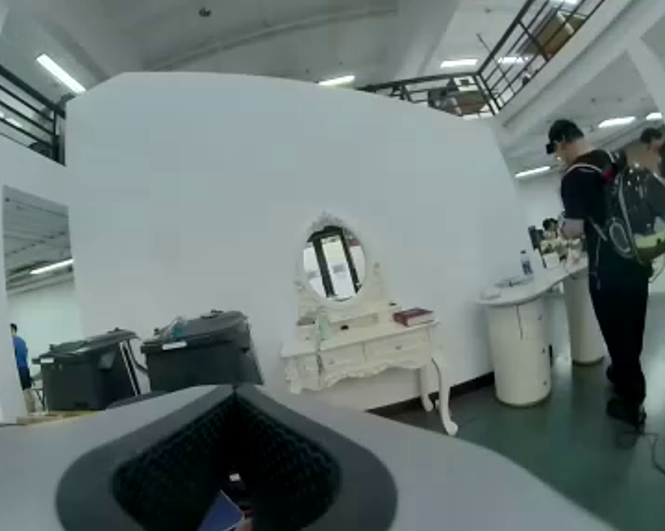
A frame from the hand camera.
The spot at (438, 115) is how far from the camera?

It's 93in away.

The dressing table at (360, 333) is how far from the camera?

It's 72in away.

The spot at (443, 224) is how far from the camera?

It's 89in away.

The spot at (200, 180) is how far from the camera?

It's 79in away.

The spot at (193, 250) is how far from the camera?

It's 77in away.

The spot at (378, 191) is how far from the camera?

It's 87in away.

